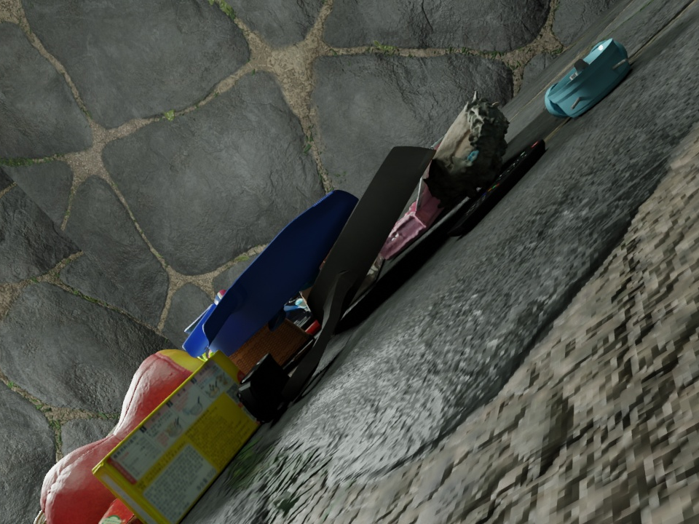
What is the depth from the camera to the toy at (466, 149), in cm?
77.3
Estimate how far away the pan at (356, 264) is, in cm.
67.6
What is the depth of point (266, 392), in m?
0.559
